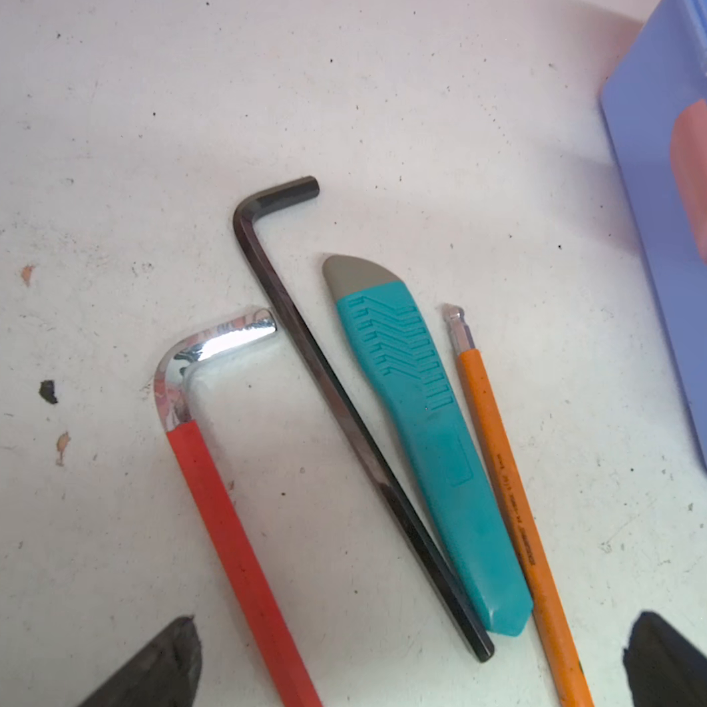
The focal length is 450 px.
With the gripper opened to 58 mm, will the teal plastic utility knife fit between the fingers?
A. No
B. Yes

B

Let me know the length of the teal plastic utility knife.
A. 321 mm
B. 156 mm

B

